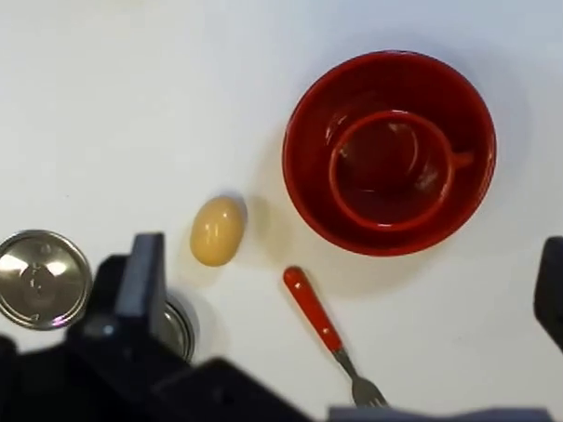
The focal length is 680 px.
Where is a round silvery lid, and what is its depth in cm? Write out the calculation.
Position in the image: (39, 270)
Endpoints: (5, 314), (74, 245)
Size in the image = √((74 − 5)² + (314 − 245)²) = 98 px
True size ≈ 9.5 cm
Depth = focal length × true size / size in the image = 680 × 9.5 / 98 = 65.9 cm
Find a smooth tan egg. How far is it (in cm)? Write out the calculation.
Position in the image: (217, 229)
Endpoints: (205, 265), (228, 197)
Size in the image = √((228 − 205)² + (265 − 197)²) = 72 px
True size ≈ 6.0 cm
Depth = focal length × true size / size in the image = 680 × 6.0 / 72 = 56.7 cm
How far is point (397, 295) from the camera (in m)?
0.61
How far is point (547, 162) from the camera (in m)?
0.57
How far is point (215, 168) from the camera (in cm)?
59.3
